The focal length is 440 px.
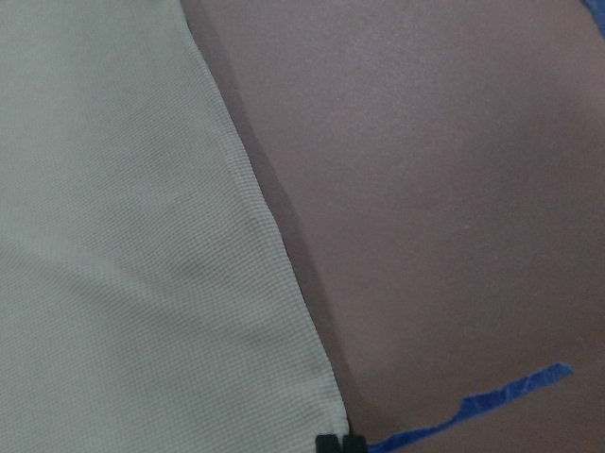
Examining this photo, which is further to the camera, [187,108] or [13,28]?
[13,28]

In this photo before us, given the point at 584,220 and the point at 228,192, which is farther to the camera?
the point at 228,192

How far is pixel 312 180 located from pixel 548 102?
3.98 inches

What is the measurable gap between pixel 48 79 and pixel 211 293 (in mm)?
178

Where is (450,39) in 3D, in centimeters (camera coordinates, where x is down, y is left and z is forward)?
(-8.3, -6.5, 19.5)

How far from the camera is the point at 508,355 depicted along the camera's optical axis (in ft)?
0.512

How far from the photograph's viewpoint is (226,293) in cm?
19.3

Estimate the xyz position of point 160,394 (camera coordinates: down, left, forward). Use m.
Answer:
(0.074, 0.062, 0.190)

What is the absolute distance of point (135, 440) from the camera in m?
0.188

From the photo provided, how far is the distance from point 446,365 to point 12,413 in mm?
204

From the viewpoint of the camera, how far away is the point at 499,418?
5.97 inches

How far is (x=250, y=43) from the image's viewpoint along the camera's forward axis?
0.227 metres

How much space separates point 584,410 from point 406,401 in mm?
58

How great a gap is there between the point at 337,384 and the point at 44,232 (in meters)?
0.174

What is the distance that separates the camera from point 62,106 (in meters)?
0.254

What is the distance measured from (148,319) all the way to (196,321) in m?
0.025

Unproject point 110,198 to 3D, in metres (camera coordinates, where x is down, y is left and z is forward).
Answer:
(-0.014, 0.100, 0.227)

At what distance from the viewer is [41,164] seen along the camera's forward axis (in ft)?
0.811

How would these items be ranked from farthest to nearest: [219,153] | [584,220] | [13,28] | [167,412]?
[13,28], [219,153], [167,412], [584,220]

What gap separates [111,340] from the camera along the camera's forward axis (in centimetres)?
20.4

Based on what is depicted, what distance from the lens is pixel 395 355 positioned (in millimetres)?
167

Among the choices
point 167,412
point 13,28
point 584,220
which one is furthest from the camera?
point 13,28

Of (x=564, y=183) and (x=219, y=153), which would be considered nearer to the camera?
(x=564, y=183)
